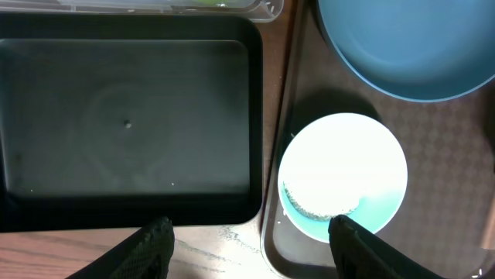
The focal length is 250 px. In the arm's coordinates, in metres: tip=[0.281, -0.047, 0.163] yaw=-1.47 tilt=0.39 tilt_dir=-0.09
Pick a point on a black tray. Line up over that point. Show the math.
Black tray: pixel (131, 89)
Where the gripper would land: (235, 160)
Error right in the picture ≈ -0.105 m
Error up in the picture ≈ 0.073 m
Picture right, in the arm's axes = (cos(yaw), sin(yaw)) = (cos(-1.47), sin(-1.47)) = (0.101, -0.995)
Picture up, in the arm's axes = (-sin(yaw), cos(yaw)) = (0.995, 0.101)
Move = error right × picture right + error up × picture up = -0.105 × (0.101, -0.995) + 0.073 × (0.995, 0.101) = (0.062, 0.112) m
Goal = tip + move = (0.281, -0.047) + (0.062, 0.112) = (0.343, 0.065) m
Distance to move = √(0.062² + 0.112²) = 0.128 m
Lined up already (within 0.02 m)? 0.128 ≥ 0.02, so no
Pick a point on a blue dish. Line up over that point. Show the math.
Blue dish: pixel (414, 45)
Where the gripper would land: (235, 160)
Error right in the picture ≈ 0.190 m
Error up in the picture ≈ 0.123 m
Picture right, in the arm's axes = (cos(yaw), sin(yaw)) = (cos(-1.47), sin(-1.47)) = (0.101, -0.995)
Picture up, in the arm's axes = (-sin(yaw), cos(yaw)) = (0.995, 0.101)
Move = error right × picture right + error up × picture up = 0.190 × (0.101, -0.995) + 0.123 × (0.995, 0.101) = (0.142, -0.177) m
Goal = tip + move = (0.281, -0.047) + (0.142, -0.177) = (0.423, -0.224) m
Distance to move = √(0.142² + (-0.177)²) = 0.227 m
Lined up already (within 0.02 m)? 0.227 ≥ 0.02, so no
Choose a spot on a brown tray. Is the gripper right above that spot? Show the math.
Brown tray: pixel (434, 229)
Where the gripper would land: (235, 160)
Error right in the picture ≈ 0.231 m
Error up in the picture ≈ -0.082 m
Picture right, in the arm's axes = (cos(yaw), sin(yaw)) = (cos(-1.47), sin(-1.47)) = (0.101, -0.995)
Picture up, in the arm's axes = (-sin(yaw), cos(yaw)) = (0.995, 0.101)
Move = error right × picture right + error up × picture up = 0.231 × (0.101, -0.995) + (-0.082) × (0.995, 0.101) = (-0.058, -0.238) m
Goal = tip + move = (0.281, -0.047) + (-0.058, -0.238) = (0.223, -0.285) m
Distance to move = √((-0.058)² + (-0.238)²) = 0.245 m
Lined up (within 0.02 m)? 0.245 ≥ 0.02, so no
